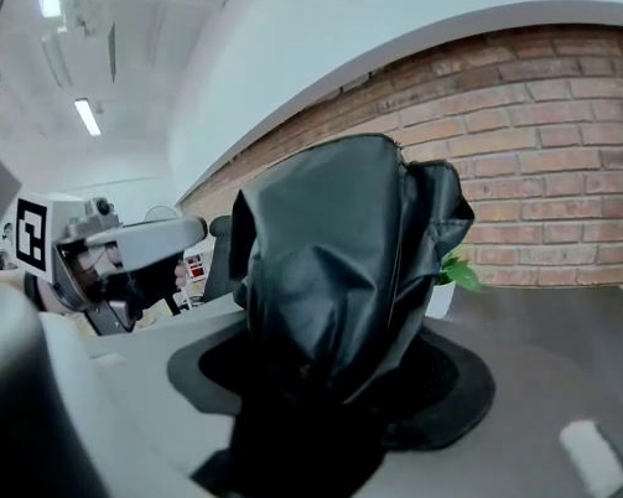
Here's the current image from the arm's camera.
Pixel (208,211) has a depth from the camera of 197 cm.
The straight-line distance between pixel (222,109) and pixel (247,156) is 34 cm.
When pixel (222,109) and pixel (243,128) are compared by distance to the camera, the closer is pixel (243,128).
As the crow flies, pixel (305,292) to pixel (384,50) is 57 cm.
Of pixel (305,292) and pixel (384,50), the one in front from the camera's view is pixel (305,292).
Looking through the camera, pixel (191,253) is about 150 cm away.
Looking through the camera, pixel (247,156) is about 105 cm away.
